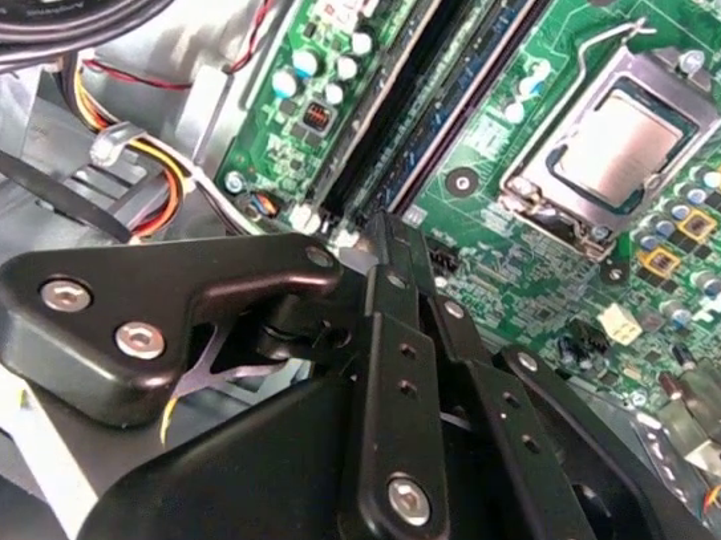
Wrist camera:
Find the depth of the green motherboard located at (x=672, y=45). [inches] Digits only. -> 6.7
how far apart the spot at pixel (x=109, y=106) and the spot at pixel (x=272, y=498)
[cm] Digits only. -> 18.6
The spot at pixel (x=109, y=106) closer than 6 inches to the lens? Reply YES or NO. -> NO
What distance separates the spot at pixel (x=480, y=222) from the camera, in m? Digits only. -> 0.205
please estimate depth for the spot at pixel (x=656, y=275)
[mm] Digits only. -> 213
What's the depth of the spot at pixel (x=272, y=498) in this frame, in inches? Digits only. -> 2.5
